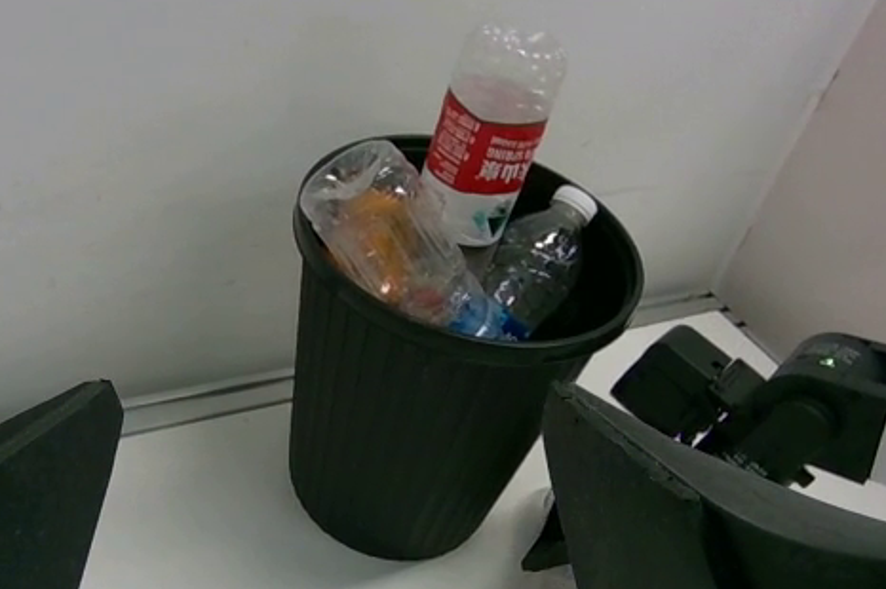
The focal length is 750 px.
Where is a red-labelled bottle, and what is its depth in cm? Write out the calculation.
Location: (508, 76)
Edge pixels: (439, 116), (534, 150)
Apparent size = sqrt((534 - 439)^2 + (150 - 116)^2) = 101 px
Actual size ≈ 6.0 cm
Distance = focal length * actual size / apparent size = 750 * 6.0 / 101 = 44.6 cm
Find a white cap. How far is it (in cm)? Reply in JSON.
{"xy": [567, 192], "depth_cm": 53.7}
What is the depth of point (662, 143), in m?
0.81
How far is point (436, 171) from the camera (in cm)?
46.2
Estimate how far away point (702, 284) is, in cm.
103.3
